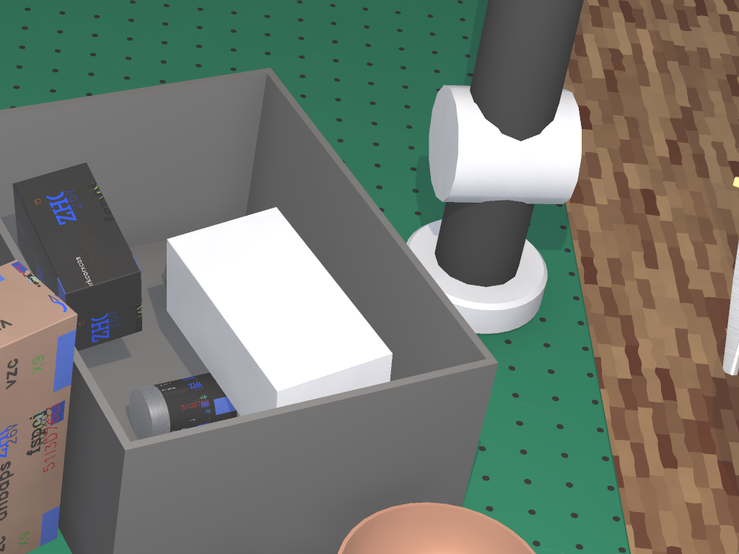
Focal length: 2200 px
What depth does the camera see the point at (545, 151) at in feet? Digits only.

6.0

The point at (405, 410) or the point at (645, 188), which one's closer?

point at (405, 410)

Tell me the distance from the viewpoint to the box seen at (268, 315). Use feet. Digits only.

5.6

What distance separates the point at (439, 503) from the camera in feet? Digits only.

5.5

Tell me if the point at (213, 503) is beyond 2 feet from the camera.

yes

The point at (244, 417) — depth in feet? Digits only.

5.1

